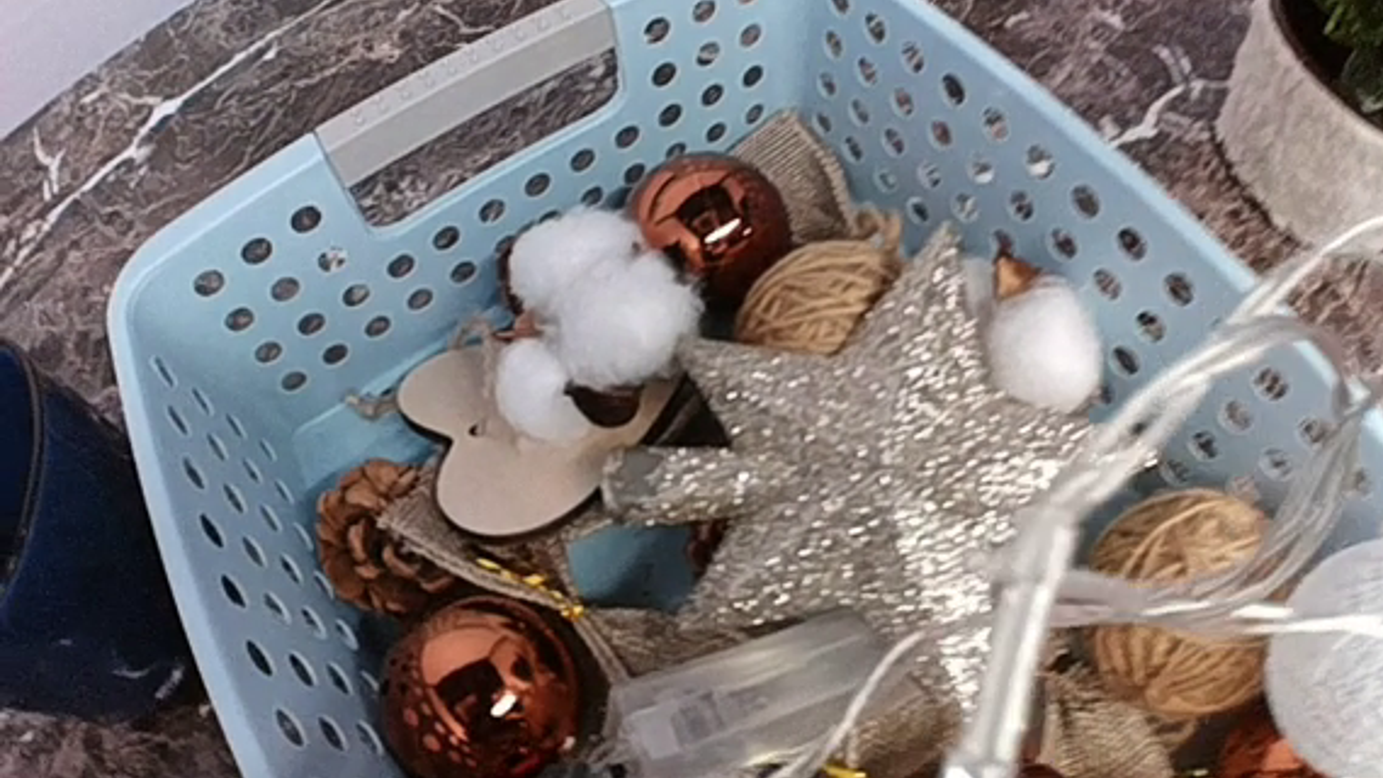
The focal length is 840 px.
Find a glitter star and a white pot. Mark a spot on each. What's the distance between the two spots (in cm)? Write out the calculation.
Glitter star: at (871, 477), depth ~ 15.9 cm
White pot: at (1321, 166), depth ~ 23.2 cm
Offset across the image ~ 19.0 cm
Depth offset = 23.2 - 15.9 = 7.3 cm
Distance = sqrt(offset across the image**2 + depth offset**2) = sqrt(19.0**2 + 7.3**2) = 20.4 cm
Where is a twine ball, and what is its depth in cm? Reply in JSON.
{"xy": [808, 305], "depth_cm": 18.4}
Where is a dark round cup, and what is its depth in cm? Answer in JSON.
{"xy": [93, 647], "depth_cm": 14.5}
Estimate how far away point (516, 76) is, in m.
0.19
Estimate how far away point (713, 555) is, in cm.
17.7
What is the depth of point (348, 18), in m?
0.33
